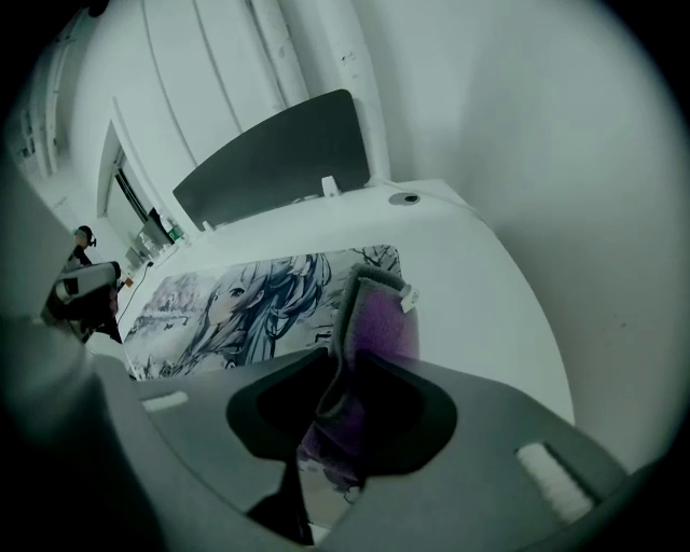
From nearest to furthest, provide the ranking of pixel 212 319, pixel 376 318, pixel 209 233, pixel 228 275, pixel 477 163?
pixel 376 318 → pixel 212 319 → pixel 228 275 → pixel 477 163 → pixel 209 233

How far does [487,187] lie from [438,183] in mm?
215

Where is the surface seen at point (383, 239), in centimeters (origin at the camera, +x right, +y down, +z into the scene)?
(5.5, -4.6, 24.0)

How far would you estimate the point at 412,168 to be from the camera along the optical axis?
1.411ft

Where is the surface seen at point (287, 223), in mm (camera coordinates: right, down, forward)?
(-147, -115, 383)

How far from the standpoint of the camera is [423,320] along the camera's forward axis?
0.14m

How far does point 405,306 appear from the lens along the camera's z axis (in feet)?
0.38

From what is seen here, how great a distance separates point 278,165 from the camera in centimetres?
38.9

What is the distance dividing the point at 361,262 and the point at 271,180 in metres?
0.41

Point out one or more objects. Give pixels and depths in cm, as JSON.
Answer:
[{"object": "cloth", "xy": [382, 319], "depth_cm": 11.0}]

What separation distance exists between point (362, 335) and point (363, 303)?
22 millimetres

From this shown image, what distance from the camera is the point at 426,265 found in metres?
0.18

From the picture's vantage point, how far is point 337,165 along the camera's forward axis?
1.235 feet

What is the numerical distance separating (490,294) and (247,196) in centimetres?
64.7

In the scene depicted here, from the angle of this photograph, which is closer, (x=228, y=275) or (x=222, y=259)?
(x=228, y=275)

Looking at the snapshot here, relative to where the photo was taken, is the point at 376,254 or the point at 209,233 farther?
the point at 209,233

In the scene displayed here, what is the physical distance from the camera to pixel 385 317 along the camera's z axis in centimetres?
11.0

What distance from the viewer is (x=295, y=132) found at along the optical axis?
1.049 ft
